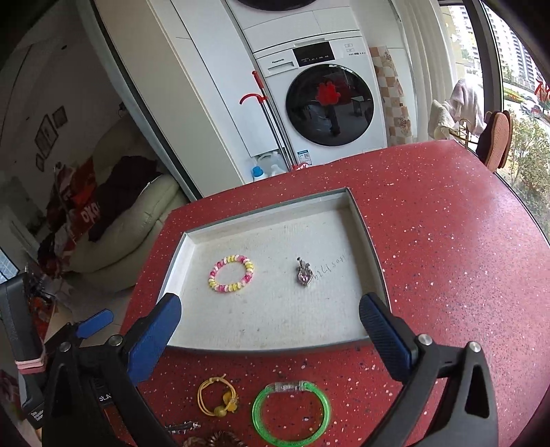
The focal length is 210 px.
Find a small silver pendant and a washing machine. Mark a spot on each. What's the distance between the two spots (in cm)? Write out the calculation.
Small silver pendant: pixel (304, 276), depth ≈ 24.6 cm
Washing machine: pixel (323, 84), depth ≈ 88.4 cm
Gap across the image ≈ 87.5 cm
Depth gap = 88.4 - 24.6 = 63.8 cm
Total distance = √(gap across the image² + depth gap²) = √(87.5² + 63.8²) = 108.3 cm
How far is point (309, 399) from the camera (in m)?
0.153
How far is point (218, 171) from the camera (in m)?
1.015
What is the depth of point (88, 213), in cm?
136.4
